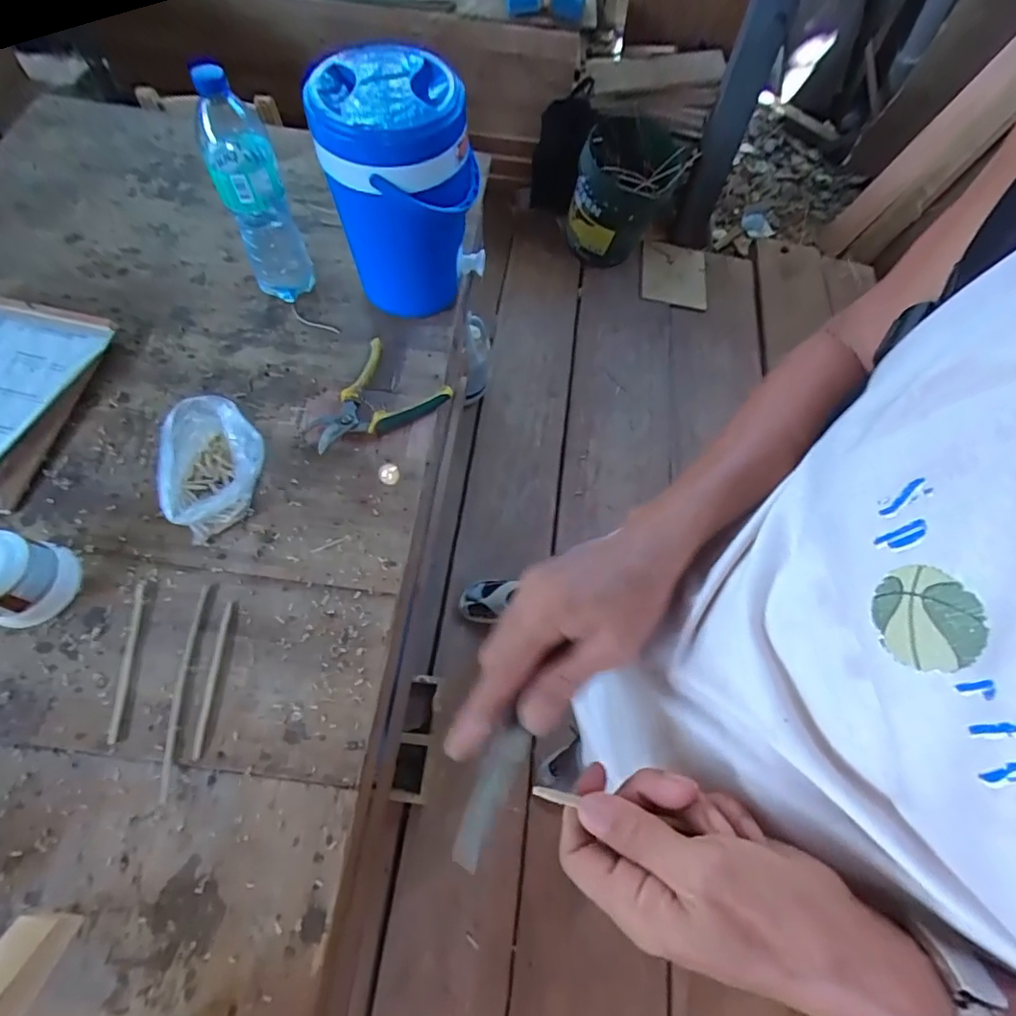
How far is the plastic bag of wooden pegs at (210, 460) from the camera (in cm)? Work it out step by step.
Endpoints: (207, 394), (206, 542)
Actual size ≈ 16.8 cm
Size in pixels = √((207 − 206)² + (542 − 394)²) = 148 px
Focal length ≈ 540 px
Depth = focal length × actual size ÷ size in pixels = 540 × 16.8 ÷ 148 = 61.3 cm
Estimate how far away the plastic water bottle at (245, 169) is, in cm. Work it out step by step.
Endpoints: (199, 62), (296, 301)
Actual size ≈ 32.2 cm
Size in pixels = √((296 − 199)² + (301 − 62)²) = 258 px
Depth = focal length × actual size ÷ size in pixels = 540 × 32.2 ÷ 258 = 67.4 cm
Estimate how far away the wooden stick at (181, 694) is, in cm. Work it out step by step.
Endpoints: (203, 587), (159, 802)
Actual size ≈ 22.7 cm
Size in pixels = √((203 − 159)² + (802 − 587)²) = 219 px
Depth = focal length × actual size ÷ size in pixels = 540 × 22.7 ÷ 219 = 56.0 cm
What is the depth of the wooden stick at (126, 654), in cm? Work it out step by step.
Endpoints: (143, 581), (111, 748)
Actual size ≈ 17.9 cm
Size in pixels = √((143 − 111)² + (748 − 581)²) = 170 px
Depth = focal length × actual size ÷ size in pixels = 540 × 17.9 ÷ 170 = 56.9 cm
